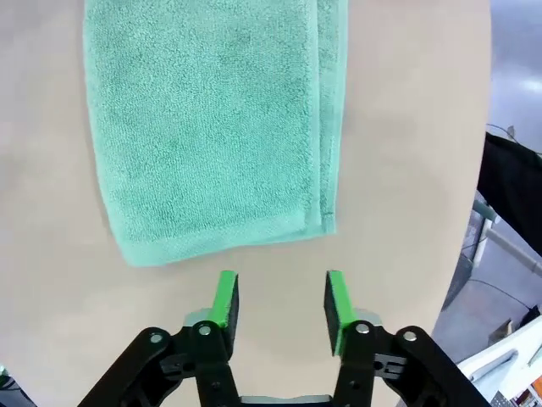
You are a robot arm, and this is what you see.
Find the depth of the towel at <212, 127>. Tell me briefly. Answer: Roughly 0.200 meters from the viewpoint.
I'm trying to figure out how much farther back the surface at <391, 41> is than the surface at <142, 42>. Any idea? Tell me briefly. Answer: My estimate is 0.030 meters.
Please estimate how far the towel at <212, 127> lies from the surface at <124, 90>. Tell me briefly. Answer: Around 0.067 meters, point to point.
